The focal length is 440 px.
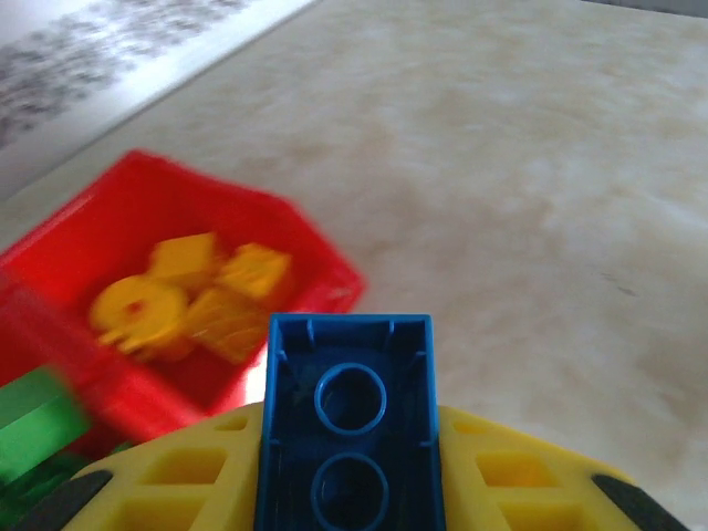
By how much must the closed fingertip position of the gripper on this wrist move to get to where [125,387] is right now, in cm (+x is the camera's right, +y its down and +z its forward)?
(-9.4, 1.6, 8.9)

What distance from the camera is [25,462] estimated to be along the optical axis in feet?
0.695

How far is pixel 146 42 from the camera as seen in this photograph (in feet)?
1.520

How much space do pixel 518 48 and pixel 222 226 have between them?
346 mm

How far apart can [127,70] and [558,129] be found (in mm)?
434

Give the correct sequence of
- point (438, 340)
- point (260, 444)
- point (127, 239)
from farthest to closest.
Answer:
1. point (127, 239)
2. point (438, 340)
3. point (260, 444)

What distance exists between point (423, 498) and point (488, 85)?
39.9 cm

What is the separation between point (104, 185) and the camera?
0.277m

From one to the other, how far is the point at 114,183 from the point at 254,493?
0.869 ft

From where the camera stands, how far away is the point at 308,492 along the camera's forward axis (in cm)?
8.2

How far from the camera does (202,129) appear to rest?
0.437 metres

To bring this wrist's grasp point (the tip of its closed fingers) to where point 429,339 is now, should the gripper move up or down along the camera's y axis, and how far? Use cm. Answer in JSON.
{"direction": "up", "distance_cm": 2.0}

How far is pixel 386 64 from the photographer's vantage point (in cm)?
45.0

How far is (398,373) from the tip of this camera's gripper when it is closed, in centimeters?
1.6

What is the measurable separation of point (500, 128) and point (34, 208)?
0.430 metres

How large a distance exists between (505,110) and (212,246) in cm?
26.8

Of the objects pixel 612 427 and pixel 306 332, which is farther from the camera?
pixel 612 427

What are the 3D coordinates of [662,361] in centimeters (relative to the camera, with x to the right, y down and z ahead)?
(16.5, 4.8, 22.5)

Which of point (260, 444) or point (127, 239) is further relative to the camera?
point (127, 239)

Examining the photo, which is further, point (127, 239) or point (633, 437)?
point (127, 239)

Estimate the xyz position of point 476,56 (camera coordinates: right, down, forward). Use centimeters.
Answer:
(12.8, -21.0, 42.8)

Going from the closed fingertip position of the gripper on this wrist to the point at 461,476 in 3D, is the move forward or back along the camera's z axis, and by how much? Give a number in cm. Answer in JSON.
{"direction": "back", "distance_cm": 2.8}

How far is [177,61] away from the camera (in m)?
0.496

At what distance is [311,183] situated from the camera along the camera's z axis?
35.9cm

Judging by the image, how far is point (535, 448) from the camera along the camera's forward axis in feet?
0.235

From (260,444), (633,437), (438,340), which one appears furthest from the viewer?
(438,340)

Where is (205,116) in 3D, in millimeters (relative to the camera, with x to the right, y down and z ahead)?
(-148, -159, 452)
